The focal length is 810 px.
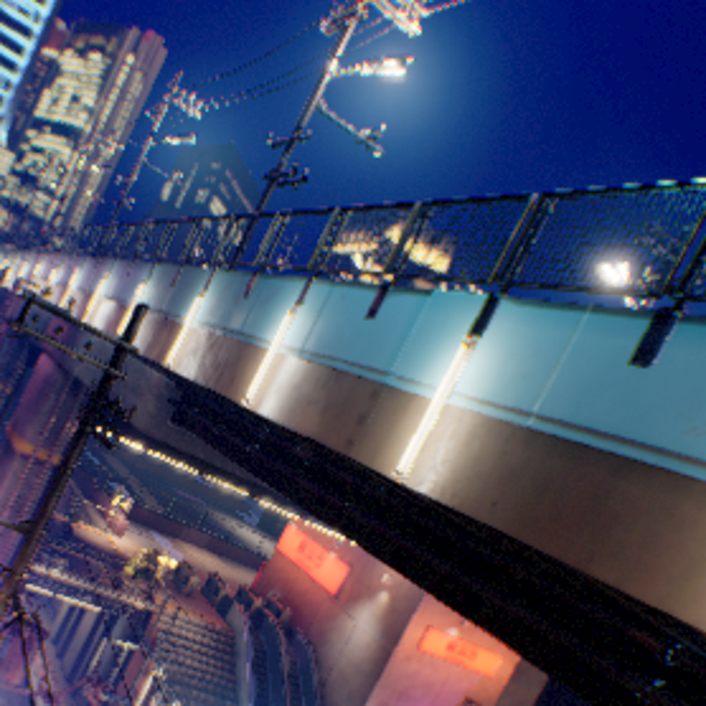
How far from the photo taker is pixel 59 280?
3506cm

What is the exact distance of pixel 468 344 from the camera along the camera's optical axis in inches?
411

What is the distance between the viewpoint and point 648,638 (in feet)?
33.7

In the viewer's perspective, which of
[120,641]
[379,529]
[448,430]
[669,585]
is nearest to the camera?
[669,585]

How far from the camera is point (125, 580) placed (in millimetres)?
31891

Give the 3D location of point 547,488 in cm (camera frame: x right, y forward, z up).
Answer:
(188, 848, -142)

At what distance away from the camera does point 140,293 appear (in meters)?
23.4

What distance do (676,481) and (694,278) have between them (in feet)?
6.35

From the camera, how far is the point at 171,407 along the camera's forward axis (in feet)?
88.9

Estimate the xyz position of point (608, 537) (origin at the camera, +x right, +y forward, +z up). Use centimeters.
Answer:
(225, 766, -172)

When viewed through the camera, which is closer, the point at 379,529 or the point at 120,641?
the point at 379,529

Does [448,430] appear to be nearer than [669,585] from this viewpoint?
No

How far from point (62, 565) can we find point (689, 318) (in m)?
28.0

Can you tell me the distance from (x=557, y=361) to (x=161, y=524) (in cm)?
4217

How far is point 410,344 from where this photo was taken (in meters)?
11.5

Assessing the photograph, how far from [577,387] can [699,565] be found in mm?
2398

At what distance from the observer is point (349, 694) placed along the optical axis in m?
33.3

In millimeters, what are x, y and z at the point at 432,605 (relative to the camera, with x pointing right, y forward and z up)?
(3191, 33317, -10541)

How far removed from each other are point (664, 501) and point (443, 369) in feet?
12.3

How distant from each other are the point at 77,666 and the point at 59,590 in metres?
5.34

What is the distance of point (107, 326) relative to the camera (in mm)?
25187

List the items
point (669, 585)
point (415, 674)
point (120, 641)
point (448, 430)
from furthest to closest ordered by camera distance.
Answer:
point (415, 674) → point (120, 641) → point (448, 430) → point (669, 585)
